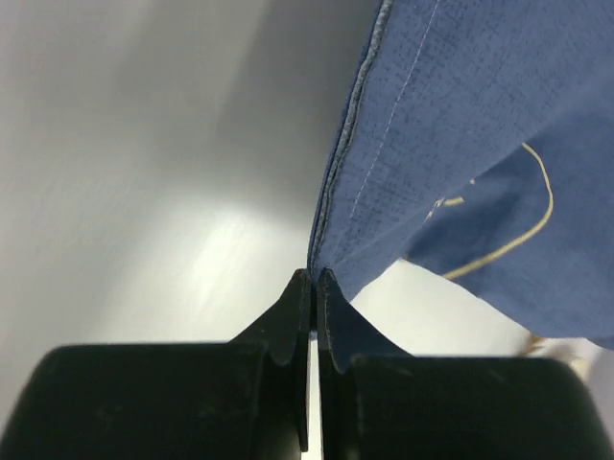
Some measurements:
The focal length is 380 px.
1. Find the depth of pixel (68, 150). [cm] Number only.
19.2
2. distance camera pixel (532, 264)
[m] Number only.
0.304
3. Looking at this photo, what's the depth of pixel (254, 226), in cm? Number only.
26.0
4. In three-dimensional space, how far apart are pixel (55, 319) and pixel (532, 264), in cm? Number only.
34.2
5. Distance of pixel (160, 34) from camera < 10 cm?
no
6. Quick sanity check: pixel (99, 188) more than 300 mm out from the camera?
no
